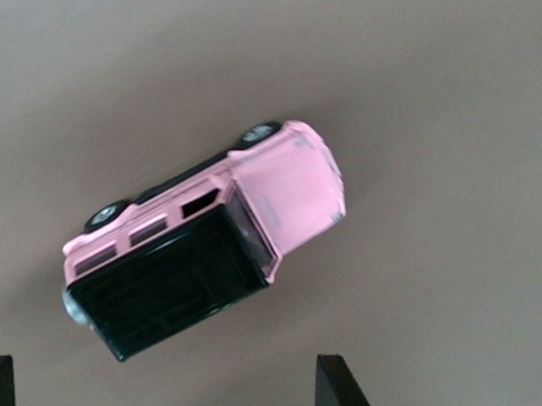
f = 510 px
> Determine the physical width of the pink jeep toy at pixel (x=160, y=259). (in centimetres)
I'd estimate 6.1 centimetres.
